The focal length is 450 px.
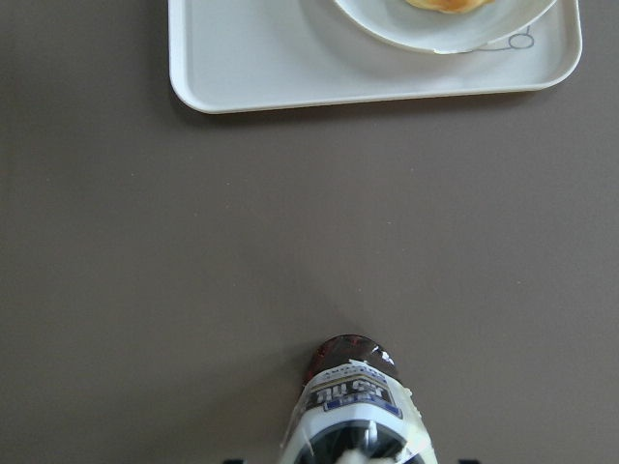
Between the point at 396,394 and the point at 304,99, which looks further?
the point at 304,99

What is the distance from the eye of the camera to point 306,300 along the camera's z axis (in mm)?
335

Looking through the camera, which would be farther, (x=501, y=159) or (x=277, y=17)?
(x=277, y=17)

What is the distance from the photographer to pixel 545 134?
1.085 feet

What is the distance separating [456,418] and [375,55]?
0.904 feet

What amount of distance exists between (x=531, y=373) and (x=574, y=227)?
11.0 cm

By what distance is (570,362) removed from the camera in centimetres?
31.7

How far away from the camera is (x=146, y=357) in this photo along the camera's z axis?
1.117 ft

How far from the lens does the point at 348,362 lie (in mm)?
265

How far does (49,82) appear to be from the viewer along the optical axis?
366mm

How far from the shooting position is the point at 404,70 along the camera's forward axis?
0.341 m

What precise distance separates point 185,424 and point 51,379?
111mm

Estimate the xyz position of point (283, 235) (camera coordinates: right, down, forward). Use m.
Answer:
(-0.020, 0.004, 0.340)

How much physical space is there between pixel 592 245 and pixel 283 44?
0.275m

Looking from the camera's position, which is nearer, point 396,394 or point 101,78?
point 396,394

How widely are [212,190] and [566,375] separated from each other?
0.292 metres

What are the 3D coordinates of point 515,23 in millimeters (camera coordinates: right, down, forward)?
(148, -150, 322)

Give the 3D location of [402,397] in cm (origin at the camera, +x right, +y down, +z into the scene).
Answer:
(4.6, 8.3, 22.2)

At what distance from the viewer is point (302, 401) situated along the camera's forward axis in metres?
0.229

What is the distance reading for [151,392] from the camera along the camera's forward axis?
13.30 inches

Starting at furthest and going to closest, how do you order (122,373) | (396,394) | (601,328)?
(122,373)
(601,328)
(396,394)

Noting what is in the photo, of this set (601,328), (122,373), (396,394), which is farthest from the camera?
(122,373)
